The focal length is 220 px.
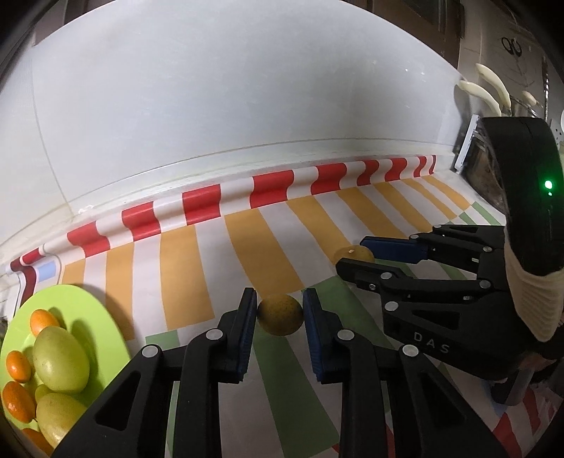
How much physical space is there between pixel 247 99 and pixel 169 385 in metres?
0.218

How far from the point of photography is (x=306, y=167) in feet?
0.745

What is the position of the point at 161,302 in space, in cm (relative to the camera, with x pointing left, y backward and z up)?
(9.3, -14.8, -4.9)

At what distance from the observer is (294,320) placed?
0.113 m

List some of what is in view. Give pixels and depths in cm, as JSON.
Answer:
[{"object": "green plate", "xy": [100, 309], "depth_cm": 11.6}]

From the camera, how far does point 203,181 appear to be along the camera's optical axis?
7.73 inches

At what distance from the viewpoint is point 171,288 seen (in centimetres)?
15.8

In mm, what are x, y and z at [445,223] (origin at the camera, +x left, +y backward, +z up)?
(-233, -238, 23)

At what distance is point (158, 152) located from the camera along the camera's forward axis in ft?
0.554

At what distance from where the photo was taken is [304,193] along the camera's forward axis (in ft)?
0.819

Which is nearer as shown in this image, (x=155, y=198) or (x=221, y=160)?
(x=155, y=198)

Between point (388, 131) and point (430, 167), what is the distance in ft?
0.490

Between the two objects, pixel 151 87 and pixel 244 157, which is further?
pixel 244 157

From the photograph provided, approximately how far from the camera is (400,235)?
214mm

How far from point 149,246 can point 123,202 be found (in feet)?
0.174

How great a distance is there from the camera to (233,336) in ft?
0.262

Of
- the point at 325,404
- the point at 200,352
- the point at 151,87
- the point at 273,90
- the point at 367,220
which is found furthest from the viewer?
the point at 367,220

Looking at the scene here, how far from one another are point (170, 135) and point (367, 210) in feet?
0.744
